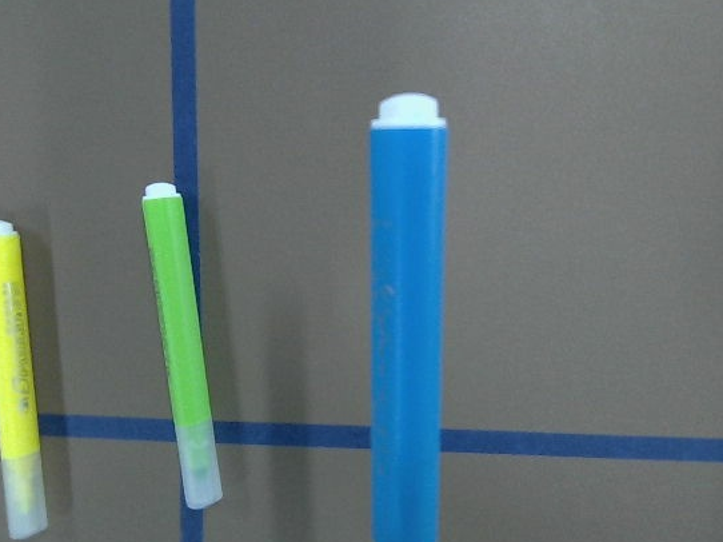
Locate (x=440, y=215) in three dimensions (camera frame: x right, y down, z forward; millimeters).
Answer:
(15, -10, 116)

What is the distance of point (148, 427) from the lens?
26.5 centimetres

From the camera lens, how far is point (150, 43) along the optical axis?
24.8 cm

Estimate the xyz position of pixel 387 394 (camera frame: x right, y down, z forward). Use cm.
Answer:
(0.5, 2.5, 12.4)

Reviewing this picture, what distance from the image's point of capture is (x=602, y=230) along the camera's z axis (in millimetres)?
250

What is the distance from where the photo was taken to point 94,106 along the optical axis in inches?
9.89

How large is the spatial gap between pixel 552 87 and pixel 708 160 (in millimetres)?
69

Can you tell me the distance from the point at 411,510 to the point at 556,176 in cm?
16.3

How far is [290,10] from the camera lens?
245 mm

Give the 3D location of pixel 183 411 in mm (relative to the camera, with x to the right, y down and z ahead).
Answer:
(-72, 57, 249)

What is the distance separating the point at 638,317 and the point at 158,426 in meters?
0.206

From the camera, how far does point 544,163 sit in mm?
248

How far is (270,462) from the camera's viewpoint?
265 mm

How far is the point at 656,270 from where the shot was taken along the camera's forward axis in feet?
0.824

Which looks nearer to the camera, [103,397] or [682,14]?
[682,14]

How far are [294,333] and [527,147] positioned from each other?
122 mm

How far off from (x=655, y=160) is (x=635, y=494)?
0.138 meters

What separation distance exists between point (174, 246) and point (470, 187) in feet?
0.398

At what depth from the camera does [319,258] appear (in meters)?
0.255
